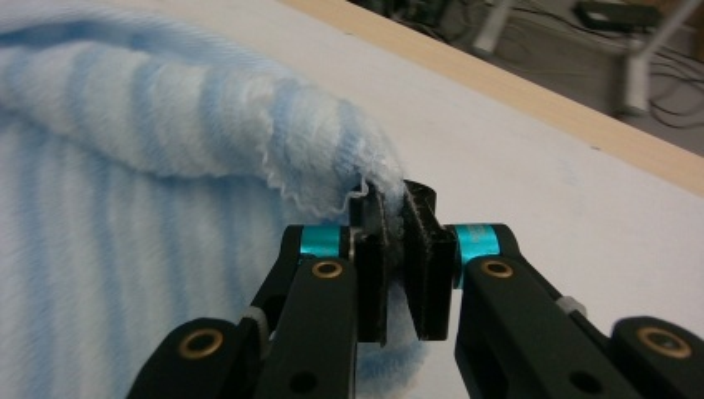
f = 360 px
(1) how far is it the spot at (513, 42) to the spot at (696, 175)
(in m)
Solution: Somewhere around 1.463 meters.
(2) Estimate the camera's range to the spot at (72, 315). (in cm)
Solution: Estimated at 14.7 centimeters.
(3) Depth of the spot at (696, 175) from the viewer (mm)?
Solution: It's roughly 241 millimeters from the lens.
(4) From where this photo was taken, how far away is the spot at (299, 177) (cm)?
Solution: Roughly 14.3 centimeters.
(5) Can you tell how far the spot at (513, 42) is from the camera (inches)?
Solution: The spot at (513, 42) sits about 58.3 inches away.
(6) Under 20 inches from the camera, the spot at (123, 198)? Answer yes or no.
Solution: Yes.
